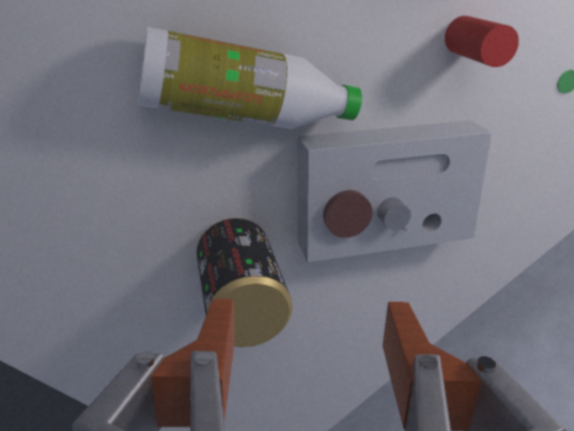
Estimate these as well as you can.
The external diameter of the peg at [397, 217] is 0.028 metres.
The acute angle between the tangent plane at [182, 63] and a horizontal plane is 25 degrees.
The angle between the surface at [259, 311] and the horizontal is 0 degrees.
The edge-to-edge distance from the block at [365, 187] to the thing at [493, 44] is 0.069 metres.
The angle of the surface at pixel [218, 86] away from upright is 87 degrees.
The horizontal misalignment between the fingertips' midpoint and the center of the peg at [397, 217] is 0.212 metres.
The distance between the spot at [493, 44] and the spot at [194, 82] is 0.252 metres.
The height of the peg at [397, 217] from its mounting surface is 0.017 metres.
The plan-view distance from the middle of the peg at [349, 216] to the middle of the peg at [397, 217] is 0.046 metres.
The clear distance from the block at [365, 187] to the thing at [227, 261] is 0.033 metres.
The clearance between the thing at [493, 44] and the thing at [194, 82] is 0.101 metres.
